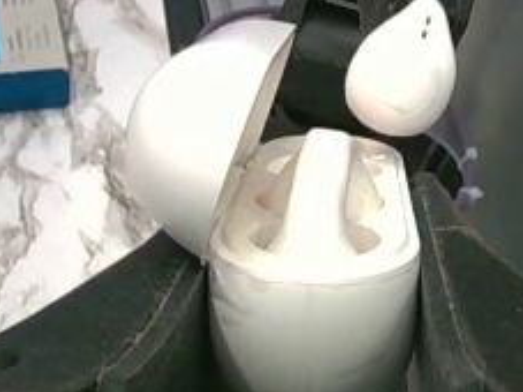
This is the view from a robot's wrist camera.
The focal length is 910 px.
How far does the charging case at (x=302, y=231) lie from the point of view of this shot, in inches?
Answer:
3.8
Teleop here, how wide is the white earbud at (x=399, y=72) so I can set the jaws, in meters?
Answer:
0.018
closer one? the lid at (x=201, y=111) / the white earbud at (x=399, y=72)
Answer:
lid
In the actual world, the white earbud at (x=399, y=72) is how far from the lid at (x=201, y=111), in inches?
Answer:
1.6
